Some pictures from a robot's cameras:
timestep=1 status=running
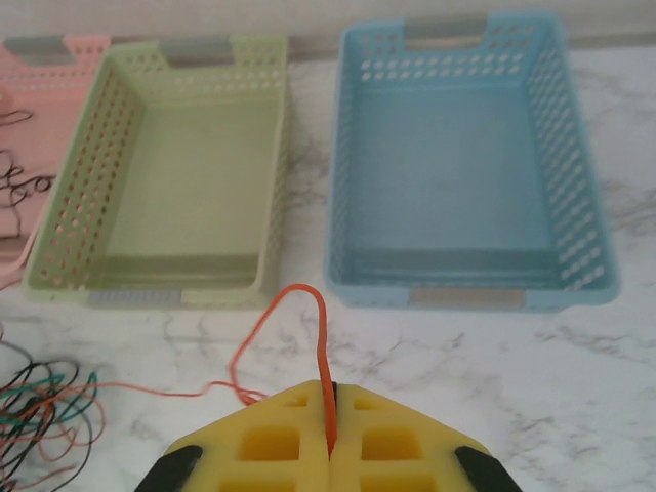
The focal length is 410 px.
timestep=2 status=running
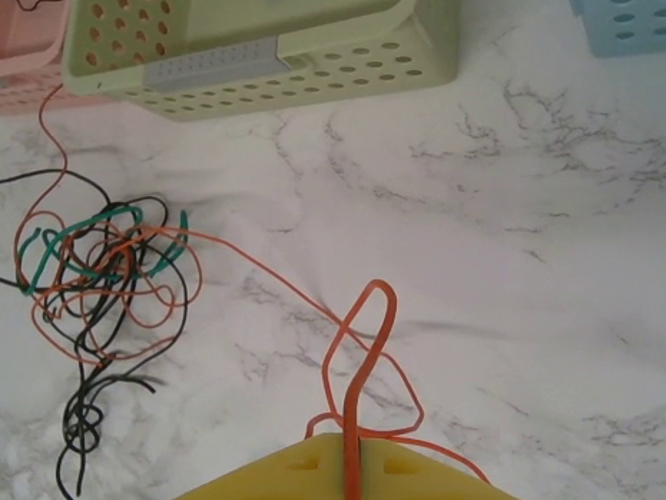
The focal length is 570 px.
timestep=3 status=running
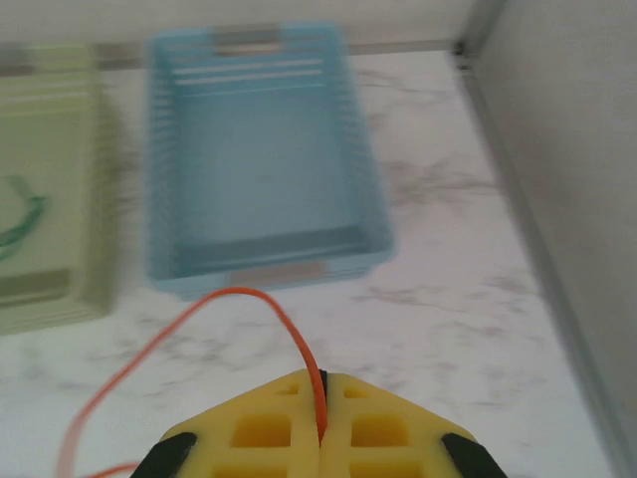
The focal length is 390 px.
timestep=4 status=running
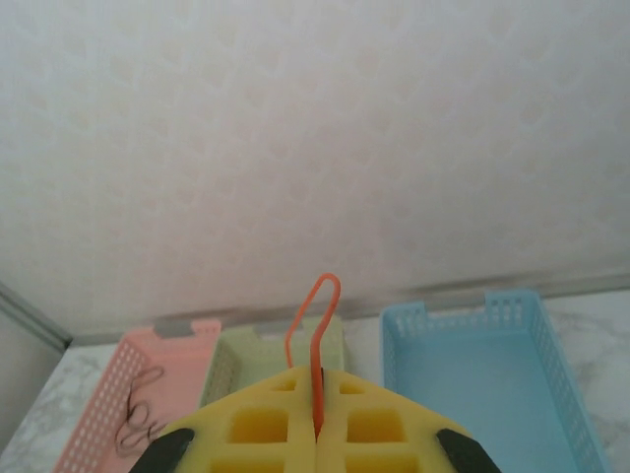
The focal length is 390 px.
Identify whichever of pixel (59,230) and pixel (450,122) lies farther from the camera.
Pixel (59,230) sits farther back.
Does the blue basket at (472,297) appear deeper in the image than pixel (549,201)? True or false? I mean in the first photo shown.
false
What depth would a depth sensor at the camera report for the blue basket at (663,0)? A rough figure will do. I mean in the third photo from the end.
Estimated at 201 millimetres.
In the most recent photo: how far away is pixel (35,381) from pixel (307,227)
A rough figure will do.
Best guess: 732 millimetres.
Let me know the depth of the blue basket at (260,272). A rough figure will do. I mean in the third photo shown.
Around 315 millimetres.
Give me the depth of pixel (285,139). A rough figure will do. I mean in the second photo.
Around 339 millimetres.
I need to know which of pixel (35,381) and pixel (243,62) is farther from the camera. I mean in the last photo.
I think pixel (35,381).
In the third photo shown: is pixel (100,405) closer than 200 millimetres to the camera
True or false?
false
